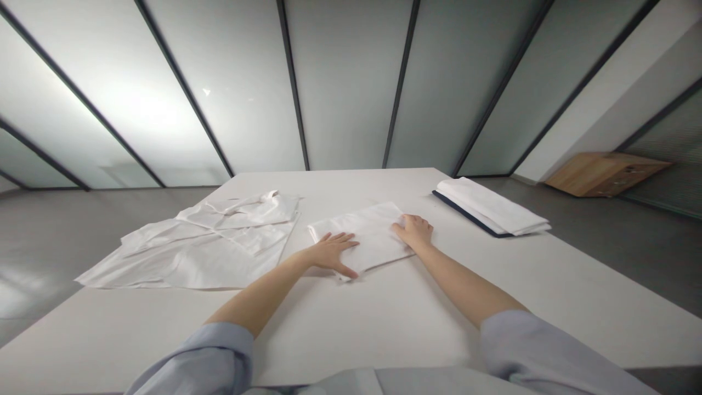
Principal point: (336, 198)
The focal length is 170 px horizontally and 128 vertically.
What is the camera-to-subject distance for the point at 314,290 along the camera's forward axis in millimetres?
365

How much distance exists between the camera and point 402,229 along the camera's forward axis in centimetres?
48.0

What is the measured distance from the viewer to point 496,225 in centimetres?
52.2

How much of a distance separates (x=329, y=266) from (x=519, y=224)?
582 millimetres

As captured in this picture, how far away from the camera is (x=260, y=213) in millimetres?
583

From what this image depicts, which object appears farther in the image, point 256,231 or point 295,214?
point 295,214

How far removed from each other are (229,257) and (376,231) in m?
0.410

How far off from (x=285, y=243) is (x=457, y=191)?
63.8cm

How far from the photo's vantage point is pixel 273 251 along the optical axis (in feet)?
1.521

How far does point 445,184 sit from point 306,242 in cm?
58.1

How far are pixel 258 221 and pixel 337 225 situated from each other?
0.264 m

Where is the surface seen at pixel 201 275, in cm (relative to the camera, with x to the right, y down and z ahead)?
(-31.4, 23.8, 39.7)

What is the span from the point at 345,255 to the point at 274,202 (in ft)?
1.181

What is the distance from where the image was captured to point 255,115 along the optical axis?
181.1 cm

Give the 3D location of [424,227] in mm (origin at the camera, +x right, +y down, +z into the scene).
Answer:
(250, 109, 482)

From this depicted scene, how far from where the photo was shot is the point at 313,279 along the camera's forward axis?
389mm

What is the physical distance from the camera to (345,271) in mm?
372

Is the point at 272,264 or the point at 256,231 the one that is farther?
the point at 256,231

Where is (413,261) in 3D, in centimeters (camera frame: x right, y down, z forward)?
(19.3, 20.9, 42.3)

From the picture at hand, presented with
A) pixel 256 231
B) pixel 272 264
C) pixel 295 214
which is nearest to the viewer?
pixel 272 264

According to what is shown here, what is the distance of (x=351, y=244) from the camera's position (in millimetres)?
461

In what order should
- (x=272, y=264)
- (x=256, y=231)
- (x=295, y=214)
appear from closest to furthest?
(x=272, y=264) < (x=256, y=231) < (x=295, y=214)
